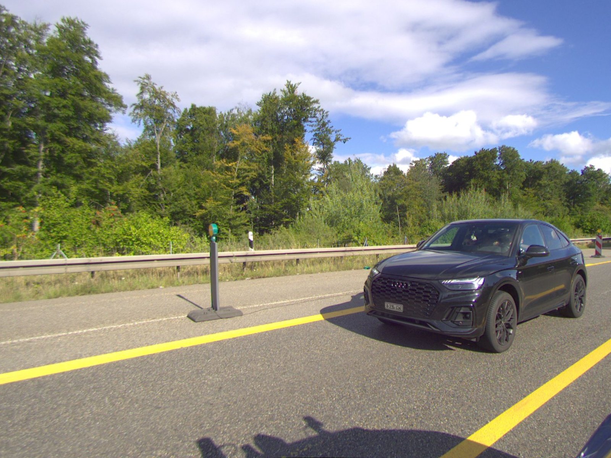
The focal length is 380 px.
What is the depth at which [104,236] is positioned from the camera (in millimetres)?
17055

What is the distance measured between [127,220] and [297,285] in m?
14.2

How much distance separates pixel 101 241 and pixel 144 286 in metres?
9.22

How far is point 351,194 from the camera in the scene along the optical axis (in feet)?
124

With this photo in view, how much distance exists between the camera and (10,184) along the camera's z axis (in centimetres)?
4253

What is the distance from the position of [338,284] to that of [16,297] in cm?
687

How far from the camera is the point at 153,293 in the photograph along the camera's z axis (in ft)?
27.2

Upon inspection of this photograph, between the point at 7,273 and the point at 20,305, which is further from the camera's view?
the point at 7,273

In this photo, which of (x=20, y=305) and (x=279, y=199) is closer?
(x=20, y=305)

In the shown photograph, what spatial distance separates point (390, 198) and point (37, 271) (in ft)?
190

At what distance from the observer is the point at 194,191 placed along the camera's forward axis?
54239mm

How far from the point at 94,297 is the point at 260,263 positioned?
5.02 metres

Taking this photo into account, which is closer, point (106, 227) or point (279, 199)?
point (106, 227)

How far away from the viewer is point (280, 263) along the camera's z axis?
12.3 meters

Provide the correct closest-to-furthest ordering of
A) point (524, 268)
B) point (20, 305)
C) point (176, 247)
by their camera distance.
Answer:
point (524, 268) → point (20, 305) → point (176, 247)

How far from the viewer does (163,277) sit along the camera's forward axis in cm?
1007

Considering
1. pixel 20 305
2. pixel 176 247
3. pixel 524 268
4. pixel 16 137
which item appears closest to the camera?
pixel 524 268

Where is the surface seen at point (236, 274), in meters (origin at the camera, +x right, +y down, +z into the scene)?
(-1.97, 1.27, 11.06)

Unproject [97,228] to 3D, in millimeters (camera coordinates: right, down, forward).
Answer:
(-10360, -38, 19361)

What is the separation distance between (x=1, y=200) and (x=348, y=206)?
40228 mm

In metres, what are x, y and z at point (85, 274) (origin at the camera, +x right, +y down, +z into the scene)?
(-5.61, 1.11, 9.91)

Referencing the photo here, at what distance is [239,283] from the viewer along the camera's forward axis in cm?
967

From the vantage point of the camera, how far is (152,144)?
51707 millimetres
